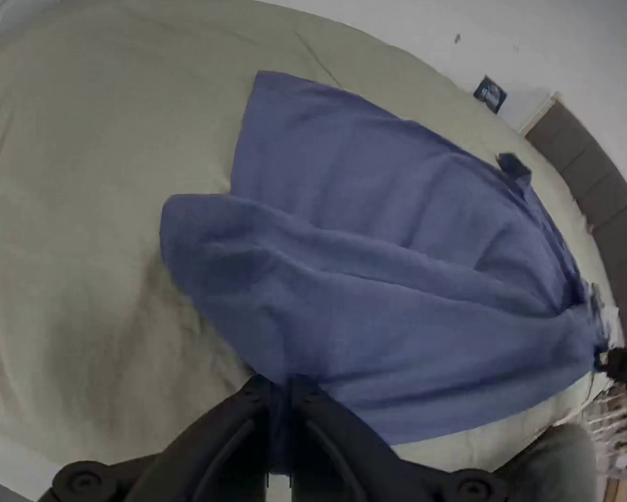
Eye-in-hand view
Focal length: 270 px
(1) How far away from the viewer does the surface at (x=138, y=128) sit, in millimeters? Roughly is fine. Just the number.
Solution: 158
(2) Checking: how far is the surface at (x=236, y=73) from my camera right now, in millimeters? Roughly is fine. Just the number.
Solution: 238
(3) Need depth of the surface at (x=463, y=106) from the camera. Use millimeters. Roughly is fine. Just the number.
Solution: 617
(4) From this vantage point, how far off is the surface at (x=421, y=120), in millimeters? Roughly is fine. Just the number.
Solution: 355
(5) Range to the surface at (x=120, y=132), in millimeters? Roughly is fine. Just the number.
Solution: 151
